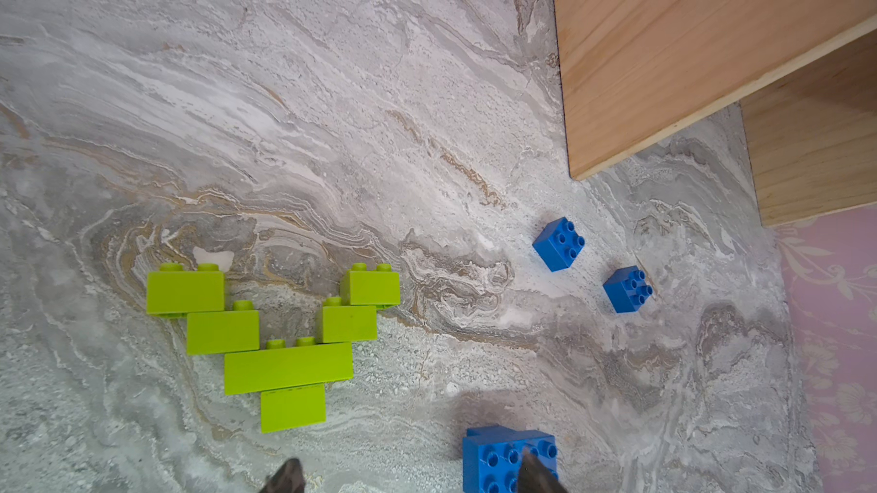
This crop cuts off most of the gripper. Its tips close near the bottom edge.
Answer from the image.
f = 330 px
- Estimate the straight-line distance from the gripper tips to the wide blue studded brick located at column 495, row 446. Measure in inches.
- 5.2 inches
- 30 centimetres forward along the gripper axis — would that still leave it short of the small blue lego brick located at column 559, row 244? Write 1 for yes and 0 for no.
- 0
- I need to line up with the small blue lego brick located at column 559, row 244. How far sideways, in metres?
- Right: 0.125 metres
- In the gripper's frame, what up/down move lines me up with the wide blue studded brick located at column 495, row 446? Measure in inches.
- Down: 3.6 inches
